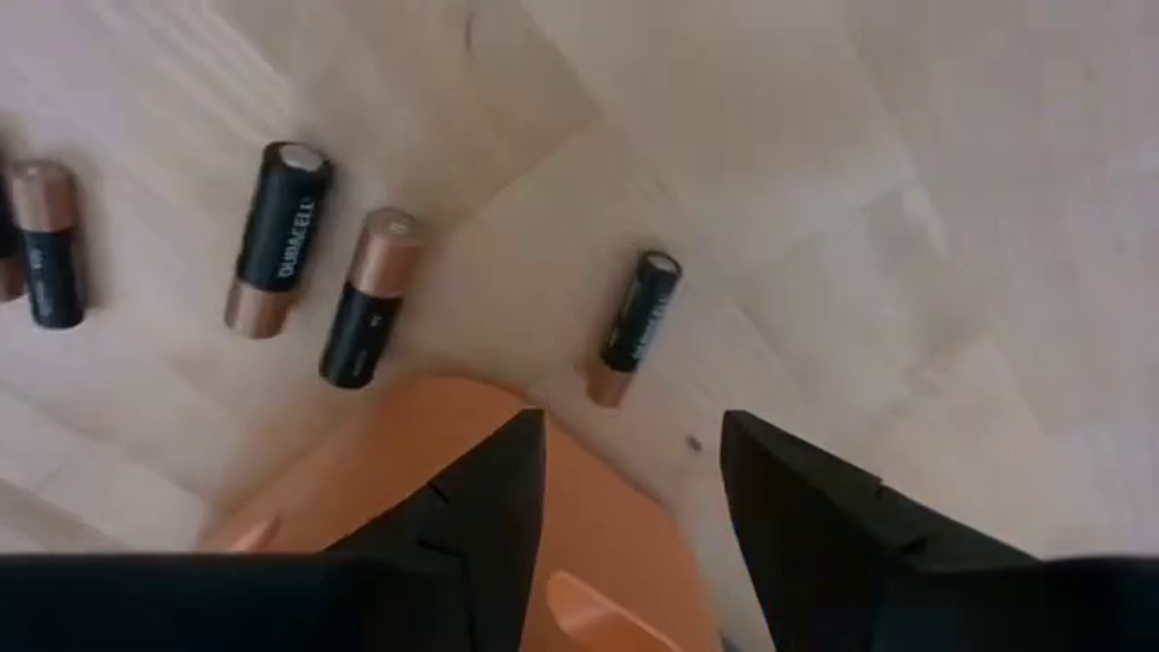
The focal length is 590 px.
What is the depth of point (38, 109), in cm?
12.7
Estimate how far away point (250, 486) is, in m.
0.20
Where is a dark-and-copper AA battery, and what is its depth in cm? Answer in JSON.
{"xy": [658, 268], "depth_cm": 13.5}
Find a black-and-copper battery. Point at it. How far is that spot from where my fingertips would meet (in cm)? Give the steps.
Where the fingertips would meet: pixel (640, 432), depth: about 10.9 cm
Black-and-copper battery: pixel (296, 174), depth: about 12.4 cm
Ahead = object depth - fingertip depth = 12.4 - 10.9 = 1.5 cm
Right of the fingertips: about -7.1 cm
Down from the fingertips: about -5.2 cm
Straight-line distance = sqrt(ahead^2 + right^2 + down^2) = sqrt(1.5^2 + (-7.1)^2 + (-5.2)^2) = 8.9 cm
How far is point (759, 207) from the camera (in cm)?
12.8
